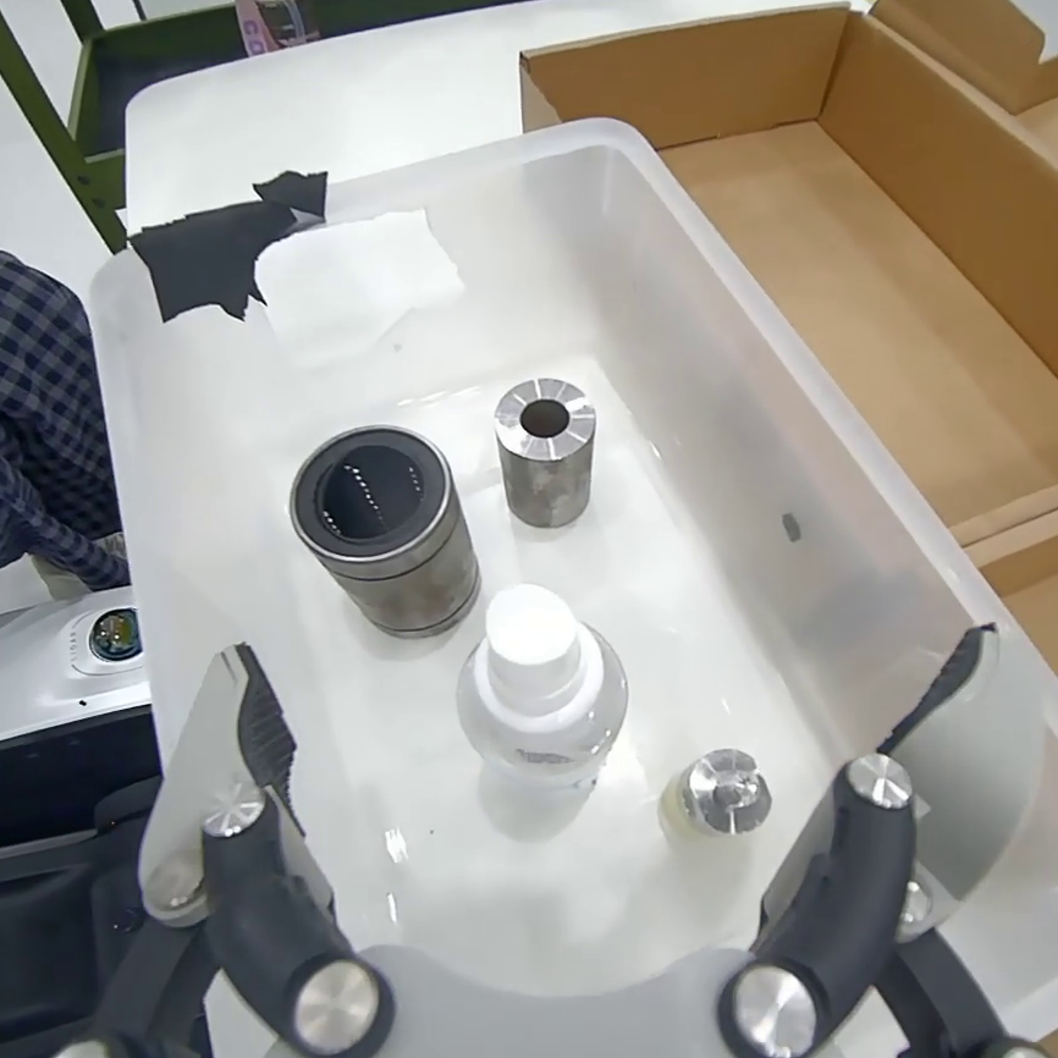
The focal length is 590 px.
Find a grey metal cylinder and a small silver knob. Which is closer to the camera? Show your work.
Grey metal cylinder: pixel (547, 461), depth ≈ 21.1 cm
Small silver knob: pixel (721, 795), depth ≈ 17.1 cm
Depths: 17.1 < 21.1
Answer: small silver knob
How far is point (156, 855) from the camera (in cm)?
8.2
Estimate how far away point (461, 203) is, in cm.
21.0
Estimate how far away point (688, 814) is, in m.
0.187
